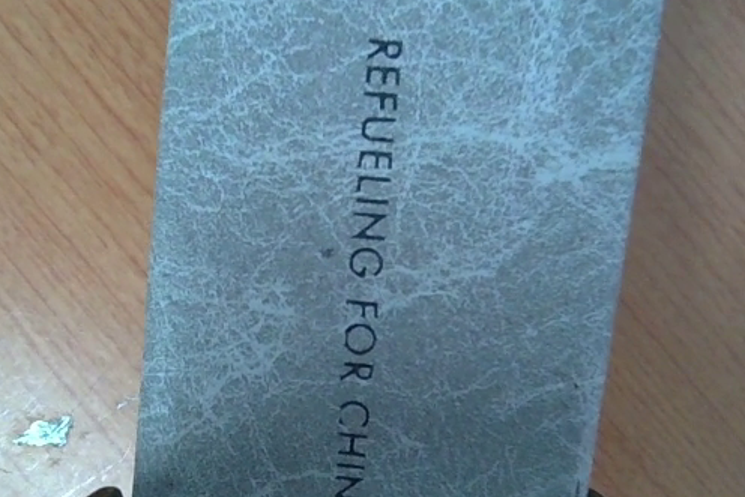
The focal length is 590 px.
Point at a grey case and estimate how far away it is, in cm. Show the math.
Position in the image: (401, 137)
Opposite edges: (149, 294), (609, 328)
Span in the image = sqrt((609 - 149)^2 + (328 - 294)^2) = 461 px
True span: about 6.2 cm
Distance from the camera = focal length * true span / span in the image = 590 * 6.2 / 461 = 7.9 cm
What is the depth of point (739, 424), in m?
0.112
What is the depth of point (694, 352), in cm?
11.1
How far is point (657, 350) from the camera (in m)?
0.112
